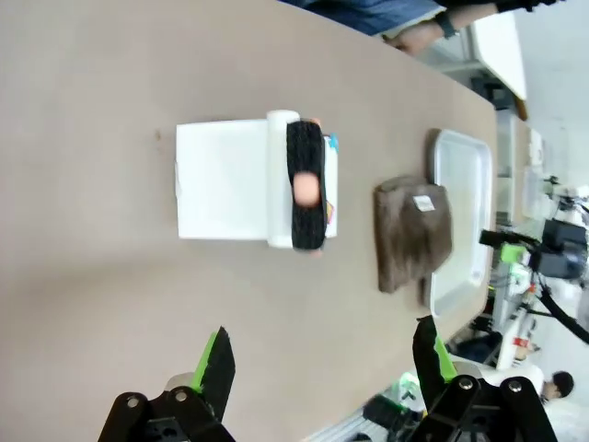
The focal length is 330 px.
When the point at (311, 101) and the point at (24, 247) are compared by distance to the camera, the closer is the point at (24, 247).
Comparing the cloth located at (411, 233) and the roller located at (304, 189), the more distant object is the cloth.
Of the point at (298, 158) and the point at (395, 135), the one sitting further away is the point at (395, 135).
